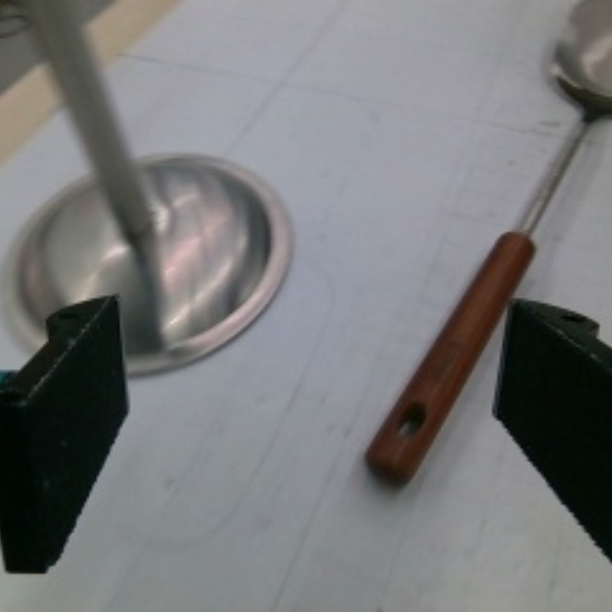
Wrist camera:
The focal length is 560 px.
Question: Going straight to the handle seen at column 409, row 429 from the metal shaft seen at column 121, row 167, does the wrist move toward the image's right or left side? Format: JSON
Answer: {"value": "right"}

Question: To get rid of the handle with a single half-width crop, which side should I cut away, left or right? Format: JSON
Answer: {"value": "right"}

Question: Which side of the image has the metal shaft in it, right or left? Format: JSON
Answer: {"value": "left"}

